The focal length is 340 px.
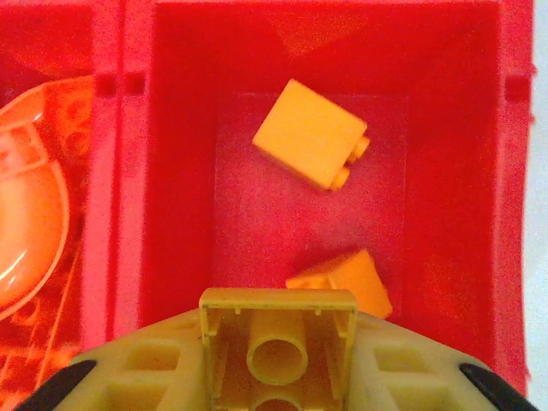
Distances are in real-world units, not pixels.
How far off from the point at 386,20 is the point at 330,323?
3.70 inches

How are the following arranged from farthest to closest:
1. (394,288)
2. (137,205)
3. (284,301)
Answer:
(394,288), (137,205), (284,301)

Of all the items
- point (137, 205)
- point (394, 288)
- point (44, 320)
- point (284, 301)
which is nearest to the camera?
point (284, 301)

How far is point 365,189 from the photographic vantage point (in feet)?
0.554

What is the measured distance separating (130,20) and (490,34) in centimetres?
10.8

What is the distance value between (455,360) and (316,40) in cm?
10.8

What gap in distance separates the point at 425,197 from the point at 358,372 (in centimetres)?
10.0

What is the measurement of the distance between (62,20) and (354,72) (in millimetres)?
111

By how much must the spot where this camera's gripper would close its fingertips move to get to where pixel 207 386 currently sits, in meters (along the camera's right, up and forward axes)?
(-0.015, -0.004, -0.024)

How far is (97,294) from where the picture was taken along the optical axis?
101mm

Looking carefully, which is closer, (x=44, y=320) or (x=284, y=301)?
(x=284, y=301)

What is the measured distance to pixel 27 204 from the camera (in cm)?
12.1

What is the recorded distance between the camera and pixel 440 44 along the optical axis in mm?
118

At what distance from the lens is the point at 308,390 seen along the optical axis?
0.241ft

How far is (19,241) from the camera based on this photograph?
12.1 cm

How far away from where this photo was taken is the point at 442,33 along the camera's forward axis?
112 millimetres

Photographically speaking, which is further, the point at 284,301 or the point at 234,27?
the point at 234,27

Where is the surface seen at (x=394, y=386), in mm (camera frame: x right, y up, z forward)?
(21, -31, 58)

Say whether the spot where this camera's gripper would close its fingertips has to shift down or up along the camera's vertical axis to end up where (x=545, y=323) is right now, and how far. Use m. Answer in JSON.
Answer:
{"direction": "down", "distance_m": 0.024}

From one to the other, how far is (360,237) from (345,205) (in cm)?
1.8

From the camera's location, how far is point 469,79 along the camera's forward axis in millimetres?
110

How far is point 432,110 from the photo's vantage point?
13.8cm

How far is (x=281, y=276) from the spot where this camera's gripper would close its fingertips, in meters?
0.077

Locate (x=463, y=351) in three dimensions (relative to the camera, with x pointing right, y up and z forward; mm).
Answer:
(62, -48, 109)

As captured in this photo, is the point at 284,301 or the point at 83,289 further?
the point at 83,289

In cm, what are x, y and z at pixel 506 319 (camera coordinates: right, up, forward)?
(6.5, -3.2, 9.3)

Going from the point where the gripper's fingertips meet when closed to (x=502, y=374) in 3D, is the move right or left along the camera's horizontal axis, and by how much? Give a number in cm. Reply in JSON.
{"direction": "right", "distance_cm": 6.3}
